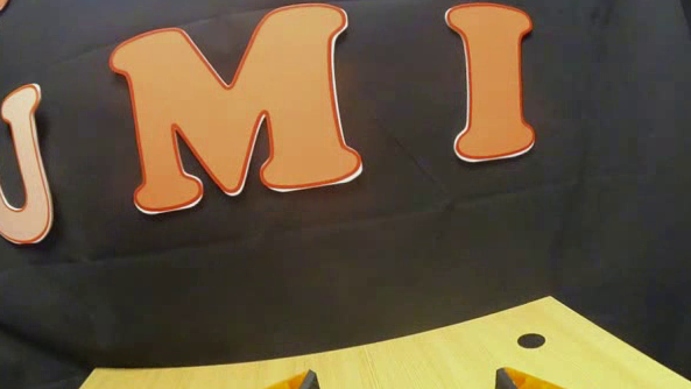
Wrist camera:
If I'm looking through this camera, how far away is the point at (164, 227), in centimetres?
Roughly 55.9 centimetres
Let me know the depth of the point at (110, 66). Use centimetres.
Roughly 47.8 centimetres
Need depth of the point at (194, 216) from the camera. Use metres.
Roughly 0.562 metres
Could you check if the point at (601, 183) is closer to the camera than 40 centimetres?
No
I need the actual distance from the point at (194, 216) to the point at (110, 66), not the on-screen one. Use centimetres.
Roughly 31.5 centimetres
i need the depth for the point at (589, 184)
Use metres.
Roughly 0.659 metres
